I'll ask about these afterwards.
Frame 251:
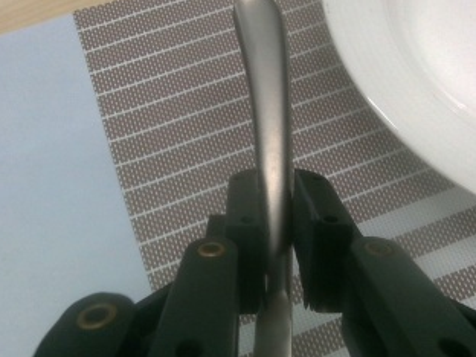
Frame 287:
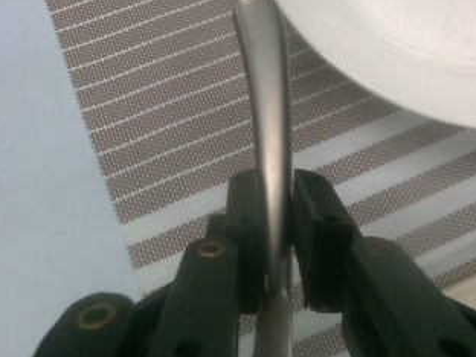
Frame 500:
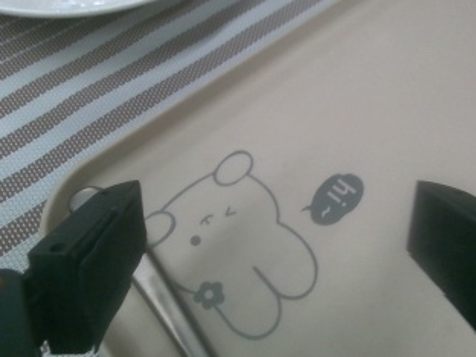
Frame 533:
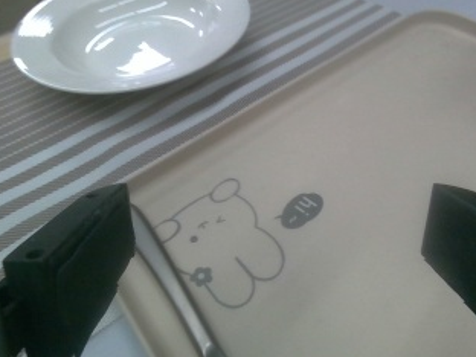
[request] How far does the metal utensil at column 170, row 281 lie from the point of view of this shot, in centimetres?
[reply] Its depth is about 18.2 centimeters.
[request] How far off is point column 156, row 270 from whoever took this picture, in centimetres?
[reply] Its depth is about 18.6 centimeters.
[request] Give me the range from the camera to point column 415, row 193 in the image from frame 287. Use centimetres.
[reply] Roughly 15.6 centimeters from the viewpoint.
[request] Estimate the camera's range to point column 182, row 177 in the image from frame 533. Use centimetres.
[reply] Depth: 22.4 centimeters.
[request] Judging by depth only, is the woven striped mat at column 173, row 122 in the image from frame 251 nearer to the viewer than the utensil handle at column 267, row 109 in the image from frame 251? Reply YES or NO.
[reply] NO
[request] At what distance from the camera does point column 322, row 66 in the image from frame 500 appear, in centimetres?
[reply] About 18.5 centimeters.
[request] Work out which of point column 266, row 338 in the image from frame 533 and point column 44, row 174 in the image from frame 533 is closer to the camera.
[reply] Point column 266, row 338 in the image from frame 533 is closer to the camera.
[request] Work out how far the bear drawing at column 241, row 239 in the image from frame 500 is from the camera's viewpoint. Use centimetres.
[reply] Approximately 14.6 centimeters.
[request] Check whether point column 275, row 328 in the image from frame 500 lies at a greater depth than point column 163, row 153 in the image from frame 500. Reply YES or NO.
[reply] NO
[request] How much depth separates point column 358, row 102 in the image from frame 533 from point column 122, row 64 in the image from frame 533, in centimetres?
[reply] Estimated 4.1 centimeters.
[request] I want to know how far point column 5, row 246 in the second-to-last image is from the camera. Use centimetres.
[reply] 14.3 centimeters, roughly.
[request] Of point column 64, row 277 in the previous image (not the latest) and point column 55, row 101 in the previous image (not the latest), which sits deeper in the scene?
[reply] Probably point column 55, row 101 in the previous image (not the latest).
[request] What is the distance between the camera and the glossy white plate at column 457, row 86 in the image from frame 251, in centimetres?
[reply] That's 15.1 centimeters.
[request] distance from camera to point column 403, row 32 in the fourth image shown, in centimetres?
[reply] I'd say 31.5 centimeters.
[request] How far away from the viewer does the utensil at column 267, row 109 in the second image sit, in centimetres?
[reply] Close to 9.3 centimeters.
